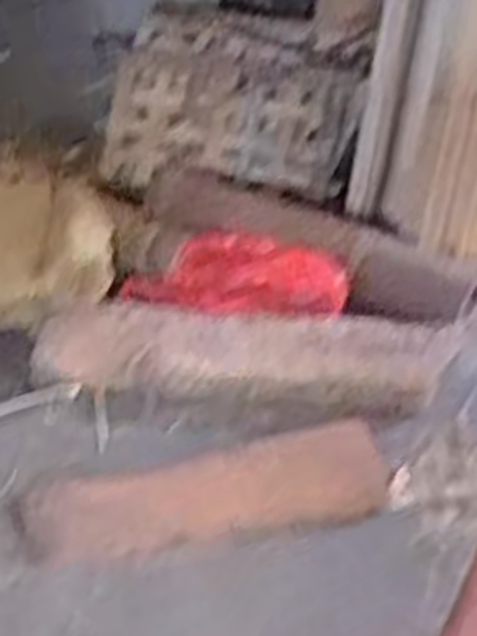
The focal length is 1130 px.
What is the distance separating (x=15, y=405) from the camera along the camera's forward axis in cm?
146.6

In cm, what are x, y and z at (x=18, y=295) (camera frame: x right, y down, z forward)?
(-29.1, -3.0, 149.0)

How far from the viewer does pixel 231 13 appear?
194.9 cm

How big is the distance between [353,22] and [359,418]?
2.257 ft

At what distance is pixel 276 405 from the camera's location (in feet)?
4.847

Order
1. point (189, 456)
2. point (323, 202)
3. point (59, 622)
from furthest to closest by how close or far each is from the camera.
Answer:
1. point (323, 202)
2. point (189, 456)
3. point (59, 622)

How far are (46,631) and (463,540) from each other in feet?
1.631

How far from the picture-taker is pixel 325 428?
4.806 feet

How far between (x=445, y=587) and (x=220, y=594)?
25.6 cm

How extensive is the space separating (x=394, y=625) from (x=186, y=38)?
39.12 inches

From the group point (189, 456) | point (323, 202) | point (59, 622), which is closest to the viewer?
point (59, 622)

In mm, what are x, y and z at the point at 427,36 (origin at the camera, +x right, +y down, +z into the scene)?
(254, -382, 1638)

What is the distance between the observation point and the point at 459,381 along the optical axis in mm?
1508

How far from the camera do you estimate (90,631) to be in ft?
4.094

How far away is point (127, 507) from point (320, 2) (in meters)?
0.938

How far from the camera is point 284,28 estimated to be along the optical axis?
188.1 centimetres

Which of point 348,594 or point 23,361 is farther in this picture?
point 23,361

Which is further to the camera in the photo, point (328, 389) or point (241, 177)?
point (241, 177)

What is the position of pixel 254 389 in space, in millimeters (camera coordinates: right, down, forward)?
(21, 93, 1484)

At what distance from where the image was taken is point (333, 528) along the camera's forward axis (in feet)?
4.468

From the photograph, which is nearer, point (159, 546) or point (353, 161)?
point (159, 546)

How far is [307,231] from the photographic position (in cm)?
165.4

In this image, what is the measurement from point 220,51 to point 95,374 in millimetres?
641
